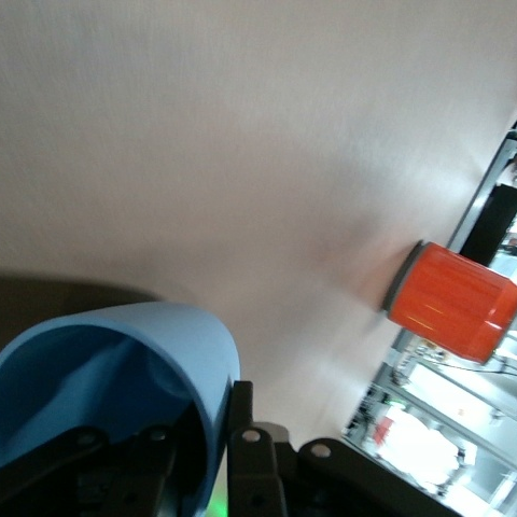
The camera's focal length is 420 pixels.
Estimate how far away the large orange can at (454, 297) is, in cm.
76.8
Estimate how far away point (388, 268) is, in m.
0.681
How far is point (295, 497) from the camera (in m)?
0.108
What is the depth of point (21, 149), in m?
0.124
